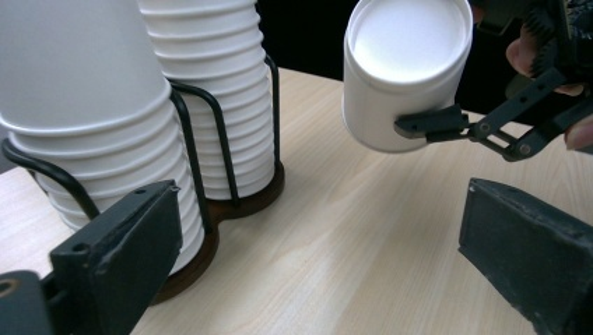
What's the distance from my viewpoint to the point at (462, 169)? Round it. Tell me briefly. 13 in, roughly.
From the camera, how far is the point at (203, 260)? Round it. Answer in a sentence. The point at (203, 260) sits about 9 in away.
How far apart are the point at (462, 169) and the point at (325, 99) in real space, point to point? Round it. Answer in a sentence. It comes to 9 in.
Looking from the camera, how much further away is the point at (369, 172) than the point at (332, 256)? Round it. Tell me briefly. Looks like 3 in.
I'd like the distance from the camera to the point at (325, 99). Round it. Answer in a sentence. It's roughly 19 in from the lens.
